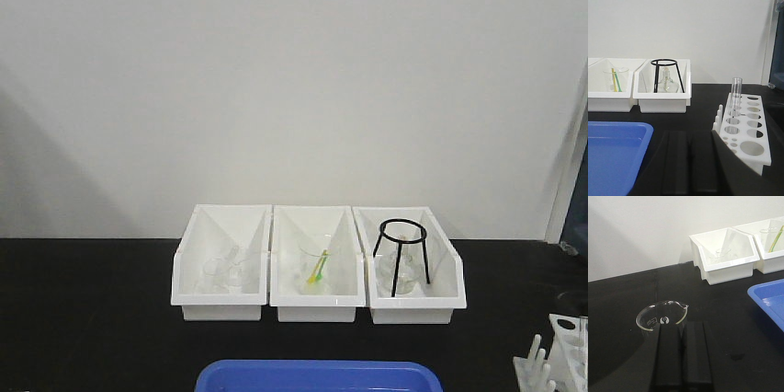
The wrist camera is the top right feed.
<question>I'm wondering how far the surface at <592, 77> is from the surface at <712, 83>.</question>
<answer>43.9cm</answer>
<question>In this picture, how far from the camera is the white rack located at <751, 135>?</question>
<answer>30.1cm</answer>
<question>Estimate the true distance between the surface at <588, 153> and the white rack located at <751, 135>.</question>
<answer>31.3cm</answer>
